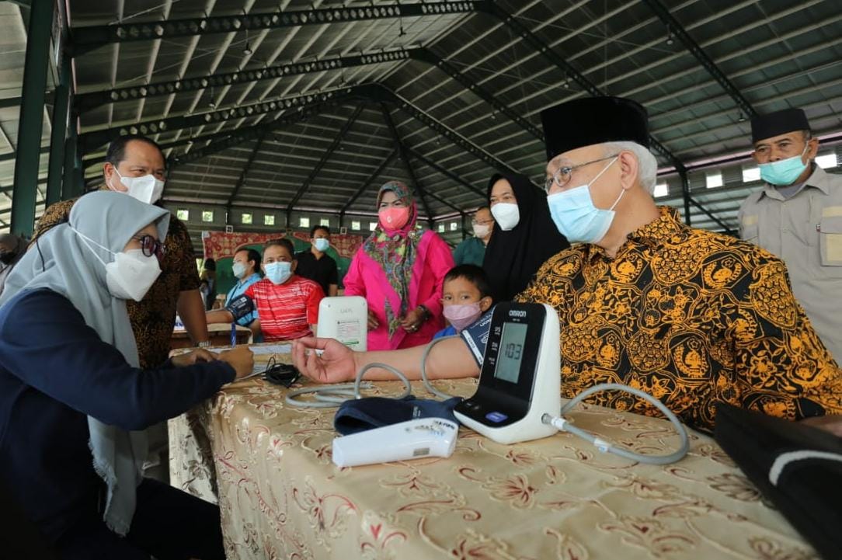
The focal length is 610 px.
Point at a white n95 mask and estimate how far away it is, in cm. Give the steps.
Pixel: (127, 271)
Edge pixels: (73, 230), (151, 286)
Apparent size = sqrt((151 - 73)^2 + (286 - 230)^2) = 96 px
Actual size ≈ 16.9 cm
Distance from the camera = focal length * actual size / apparent size = 610 * 16.9 / 96 = 107.4 cm
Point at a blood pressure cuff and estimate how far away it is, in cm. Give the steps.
Pixel: (389, 412)
Edge pixels: (333, 419), (461, 398)
Apparent size = sqrt((461 - 333)^2 + (419 - 398)^2) = 130 px
Actual size ≈ 15.5 cm
Distance from the camera = focal length * actual size / apparent size = 610 * 15.5 / 130 = 72.7 cm
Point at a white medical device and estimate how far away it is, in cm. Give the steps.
Pixel: (516, 376)
Edge pixels: (501, 441), (534, 303)
Apparent size = sqrt((534 - 501)^2 + (441 - 303)^2) = 142 px
Actual size ≈ 17.1 cm
Distance from the camera = focal length * actual size / apparent size = 610 * 17.1 / 142 = 73.5 cm
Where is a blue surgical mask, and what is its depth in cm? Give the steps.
Pixel: (581, 213)
Edge pixels: (555, 227), (624, 189)
Apparent size = sqrt((624 - 555)^2 + (227 - 189)^2) = 79 px
Actual size ≈ 13.1 cm
Distance from the camera = focal length * actual size / apparent size = 610 * 13.1 / 79 = 101.2 cm
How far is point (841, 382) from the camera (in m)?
0.822
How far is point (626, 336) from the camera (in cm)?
94.9
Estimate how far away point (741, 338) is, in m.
0.856
